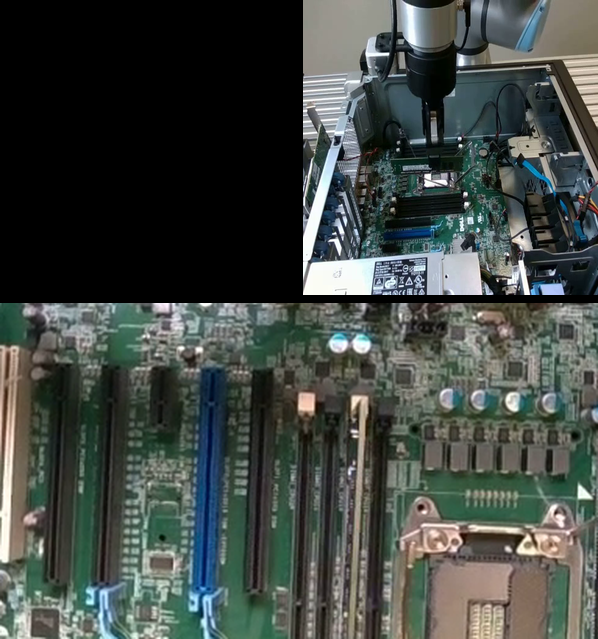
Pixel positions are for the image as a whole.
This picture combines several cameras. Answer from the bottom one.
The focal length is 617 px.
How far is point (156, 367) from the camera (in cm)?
24.8
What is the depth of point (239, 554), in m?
0.255
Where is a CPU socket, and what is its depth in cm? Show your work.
Pixel: (486, 622)
Edges: (391, 626), (580, 633)
Span in the image = sqrt((580 - 391)^2 + (633 - 626)^2) = 189 px
Actual span ≈ 7.8 cm
Depth = focal length * actual span / span in the image = 617 * 7.8 / 189 = 25.5 cm
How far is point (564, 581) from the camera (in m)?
0.252
